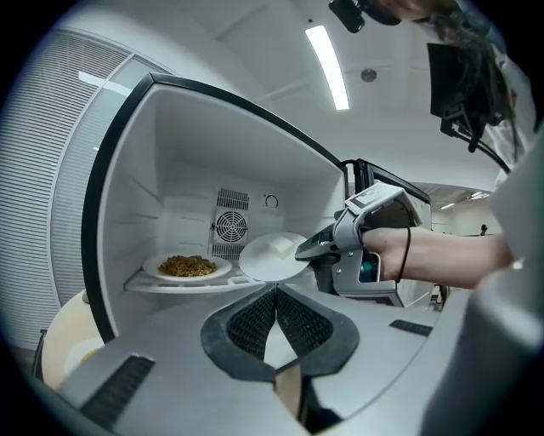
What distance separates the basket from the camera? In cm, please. I'd need a view that shows the basket, and this one doesn't.
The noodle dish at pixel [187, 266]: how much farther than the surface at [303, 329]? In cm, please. roughly 10.3 centimetres
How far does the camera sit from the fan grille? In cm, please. roughly 32.5 centimetres
